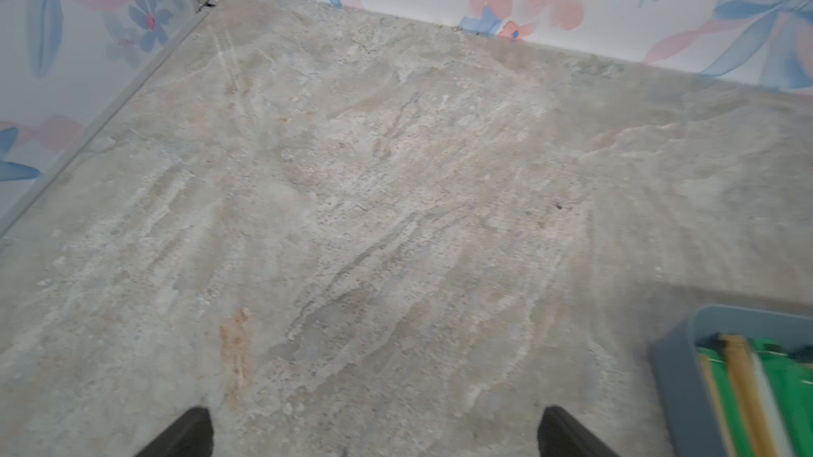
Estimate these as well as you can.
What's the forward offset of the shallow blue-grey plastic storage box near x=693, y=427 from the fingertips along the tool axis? 5.8 centimeters.
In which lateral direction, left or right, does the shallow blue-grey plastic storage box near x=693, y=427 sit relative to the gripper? Right.
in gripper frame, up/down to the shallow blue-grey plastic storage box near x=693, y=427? 8.9 centimeters down.
